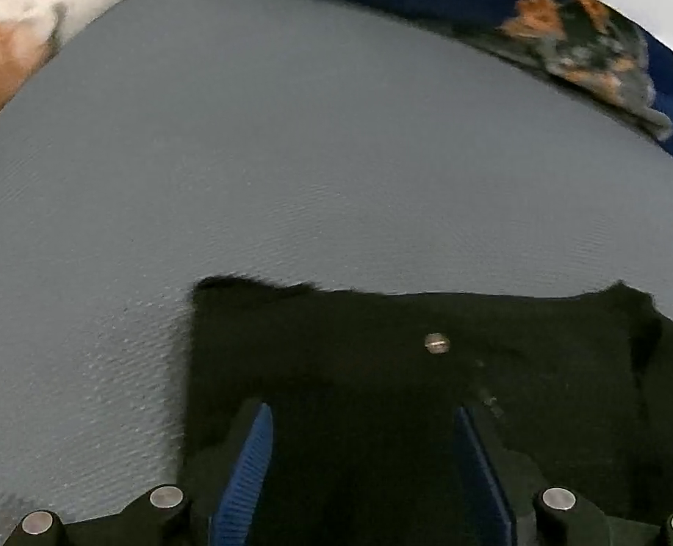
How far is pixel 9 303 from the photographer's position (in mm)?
193

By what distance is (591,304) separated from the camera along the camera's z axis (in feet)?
0.880

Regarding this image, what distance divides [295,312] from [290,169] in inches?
5.42

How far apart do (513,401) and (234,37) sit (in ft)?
1.203

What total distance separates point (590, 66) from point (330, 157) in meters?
0.390

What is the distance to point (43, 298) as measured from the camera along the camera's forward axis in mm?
201

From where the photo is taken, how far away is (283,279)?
9.62 inches

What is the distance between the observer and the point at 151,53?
0.328 m

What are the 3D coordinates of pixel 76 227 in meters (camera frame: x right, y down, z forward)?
(-0.148, -0.027, 0.228)

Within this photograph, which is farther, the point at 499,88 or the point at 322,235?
the point at 499,88

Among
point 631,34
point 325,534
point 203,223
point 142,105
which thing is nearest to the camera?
point 325,534

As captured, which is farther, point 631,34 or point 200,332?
point 631,34

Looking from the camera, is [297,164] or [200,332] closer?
[200,332]

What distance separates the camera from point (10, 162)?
23.9cm

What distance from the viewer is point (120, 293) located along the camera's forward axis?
21.5 cm

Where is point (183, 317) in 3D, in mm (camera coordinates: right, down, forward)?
(-77, 22, 217)

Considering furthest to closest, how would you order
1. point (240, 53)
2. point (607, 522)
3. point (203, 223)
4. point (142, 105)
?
1. point (240, 53)
2. point (142, 105)
3. point (203, 223)
4. point (607, 522)

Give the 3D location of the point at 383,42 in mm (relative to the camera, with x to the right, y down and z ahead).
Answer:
(46, -235, 418)

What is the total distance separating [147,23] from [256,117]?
0.177 m

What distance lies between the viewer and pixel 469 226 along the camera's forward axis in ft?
0.988

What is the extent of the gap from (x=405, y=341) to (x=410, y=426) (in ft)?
0.121

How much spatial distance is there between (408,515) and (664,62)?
620mm

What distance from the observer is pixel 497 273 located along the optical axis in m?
0.284
